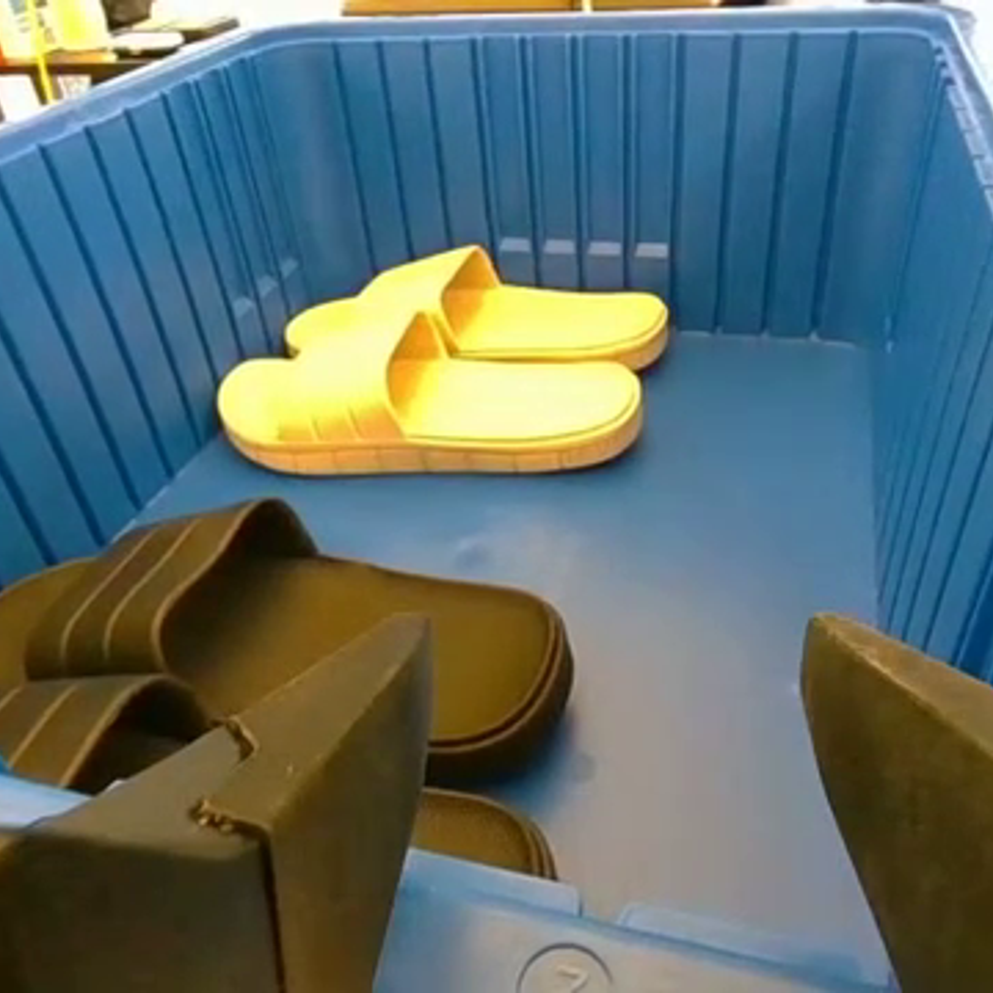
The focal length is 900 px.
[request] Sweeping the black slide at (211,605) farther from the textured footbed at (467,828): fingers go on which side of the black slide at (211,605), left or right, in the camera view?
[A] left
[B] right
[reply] B
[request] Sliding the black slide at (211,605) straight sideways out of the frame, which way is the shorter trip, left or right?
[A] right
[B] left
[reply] B
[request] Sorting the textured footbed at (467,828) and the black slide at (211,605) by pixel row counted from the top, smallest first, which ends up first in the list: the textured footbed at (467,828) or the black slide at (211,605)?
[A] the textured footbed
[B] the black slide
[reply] B
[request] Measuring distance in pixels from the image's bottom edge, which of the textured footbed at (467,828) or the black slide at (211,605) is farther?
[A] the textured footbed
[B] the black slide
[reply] B
